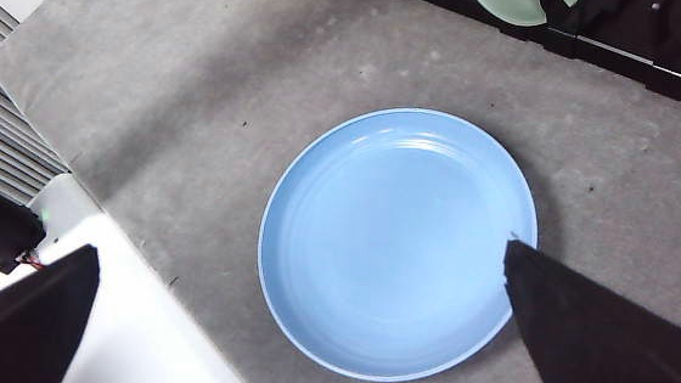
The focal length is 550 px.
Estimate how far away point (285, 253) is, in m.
0.421
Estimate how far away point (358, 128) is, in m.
0.444
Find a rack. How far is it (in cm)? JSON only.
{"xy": [620, 27], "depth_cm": 40.8}
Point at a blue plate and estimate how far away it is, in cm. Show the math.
Position in the image: (390, 221)
Edges: (346, 375), (441, 113)
Size in pixels = sqrt((441 - 346)^2 + (375 - 113)^2) = 279 px
Physical size ≈ 19.5 cm
Distance = focal length * physical size / size in pixels = 550 * 19.5 / 279 = 38.4 cm
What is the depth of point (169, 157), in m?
0.549
